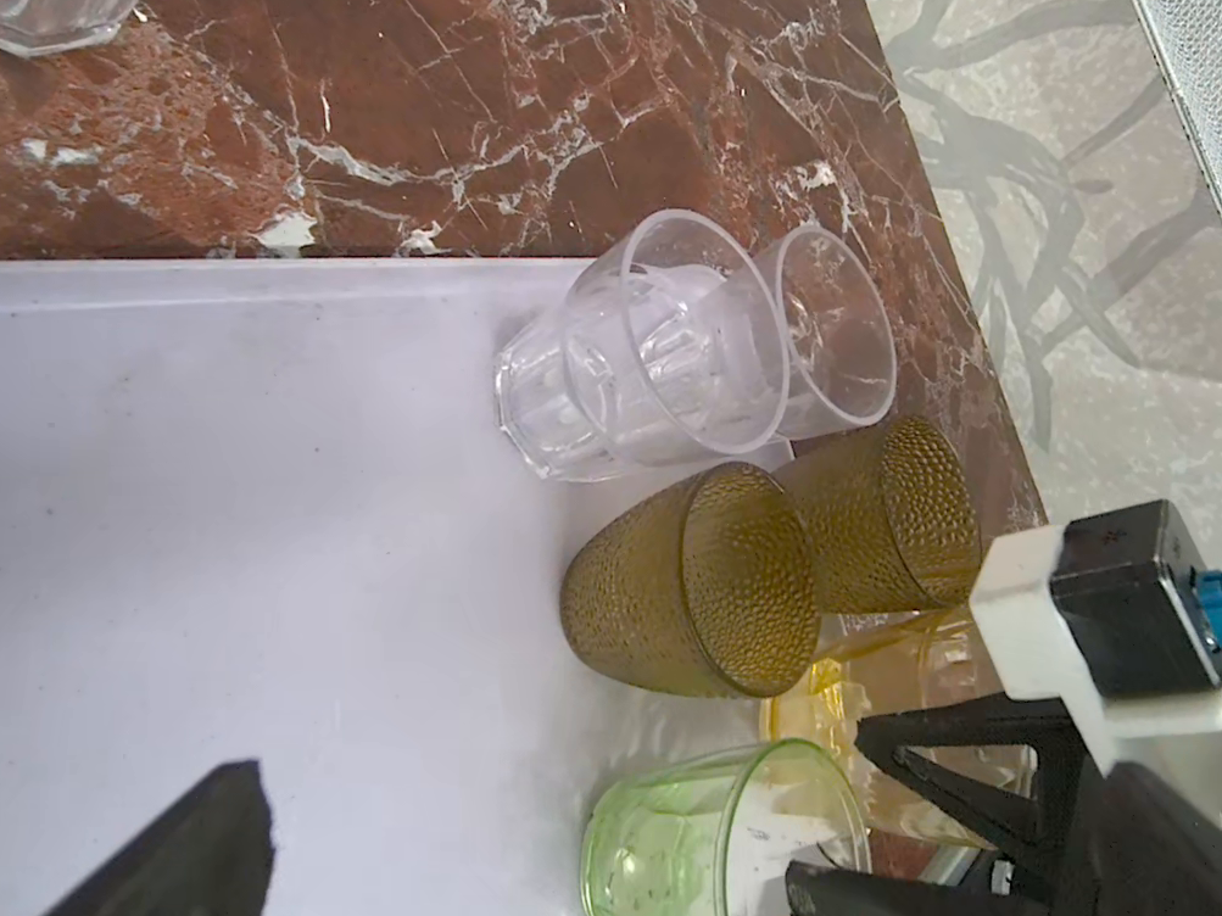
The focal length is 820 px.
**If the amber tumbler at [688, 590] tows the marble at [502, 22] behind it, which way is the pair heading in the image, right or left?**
right

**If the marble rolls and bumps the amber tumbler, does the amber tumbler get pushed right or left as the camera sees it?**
right

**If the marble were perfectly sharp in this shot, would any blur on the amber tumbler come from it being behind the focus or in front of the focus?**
in front of the focus

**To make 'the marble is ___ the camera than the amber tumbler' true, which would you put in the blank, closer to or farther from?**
farther from

